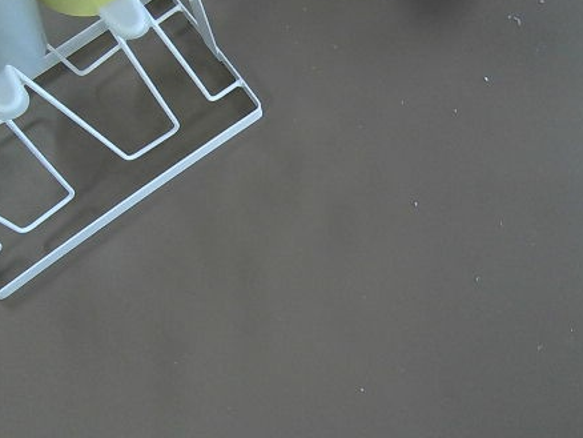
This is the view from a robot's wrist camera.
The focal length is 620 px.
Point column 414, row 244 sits 0.426 meters from the camera.
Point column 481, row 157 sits 0.439 meters from the camera.
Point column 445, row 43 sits 0.461 meters from the camera.
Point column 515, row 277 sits 0.418 meters from the camera.
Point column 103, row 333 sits 0.421 meters from the camera.
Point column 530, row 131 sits 0.442 meters from the camera.
